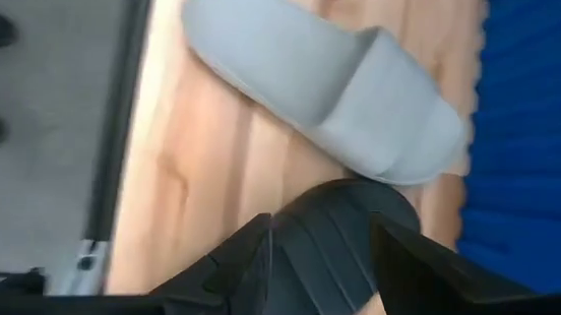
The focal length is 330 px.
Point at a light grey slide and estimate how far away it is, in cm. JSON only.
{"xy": [337, 80], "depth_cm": 27.2}
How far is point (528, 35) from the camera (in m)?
0.278
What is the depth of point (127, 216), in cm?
26.2
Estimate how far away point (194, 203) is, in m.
0.274
